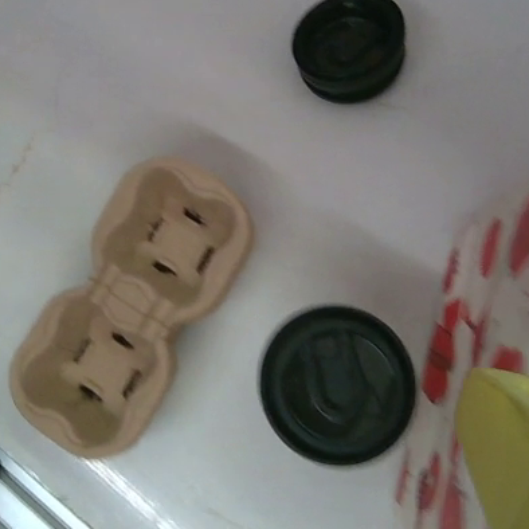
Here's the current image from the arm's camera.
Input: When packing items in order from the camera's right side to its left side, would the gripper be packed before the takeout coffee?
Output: no
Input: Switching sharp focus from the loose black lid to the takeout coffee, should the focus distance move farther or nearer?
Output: nearer
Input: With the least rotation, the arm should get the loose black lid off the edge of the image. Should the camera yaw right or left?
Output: left
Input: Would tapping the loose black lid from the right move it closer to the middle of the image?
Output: yes
